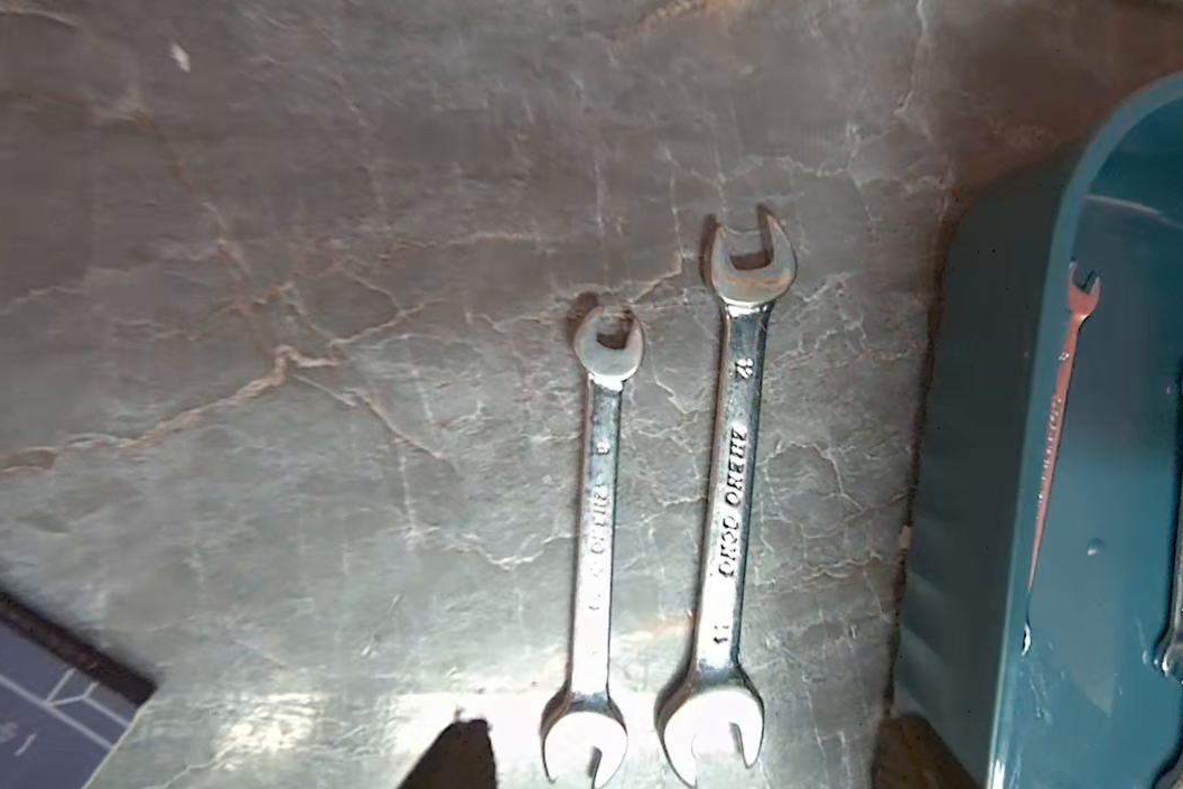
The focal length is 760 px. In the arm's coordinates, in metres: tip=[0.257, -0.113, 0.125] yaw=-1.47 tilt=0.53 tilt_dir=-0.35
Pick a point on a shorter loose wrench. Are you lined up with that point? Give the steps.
Shorter loose wrench: pixel (598, 546)
Where the gripper would land: (580, 526)
Gap right in the image ≈ 0.006 m
Gap up in the image ≈ -0.005 m
Image right, in the arm's axes = (cos(yaw), sin(yaw)) = (cos(-1.47), sin(-1.47)) = (0.101, -0.995)
Image up, in the arm's axes = (-sin(yaw), cos(yaw)) = (0.995, 0.101)
Move = gap right × image right + gap up × image up = 0.006 × (0.101, -0.995) + (-0.005) × (0.995, 0.101) = (-0.004, -0.006) m
Target = tip + move = (0.257, -0.113) + (-0.004, -0.006) = (0.253, -0.119) m
Length of the move = √((-0.004)² + (-0.006)²) = 0.007 m
Lined up (within 0.02 m)? 0.007 < 0.02, so yes
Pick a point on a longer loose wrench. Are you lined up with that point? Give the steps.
Longer loose wrench: pixel (729, 509)
Where the gripper would land: (580, 526)
Gap right in the image ≈ 0.042 m
Gap up in the image ≈ 0.003 m
Image right, in the arm's axes = (cos(yaw), sin(yaw)) = (cos(-1.47), sin(-1.47)) = (0.101, -0.995)
Image up, in the arm's axes = (-sin(yaw), cos(yaw)) = (0.995, 0.101)
Move = gap right × image right + gap up × image up = 0.042 × (0.101, -0.995) + 0.003 × (0.995, 0.101) = (0.007, -0.041) m
Target = tip + move = (0.257, -0.113) + (0.007, -0.041) = (0.264, -0.154) m
Length of the move = √(0.007² + (-0.041)²) = 0.042 m
Lined up (within 0.02 m)? 0.042 ≥ 0.02, so no
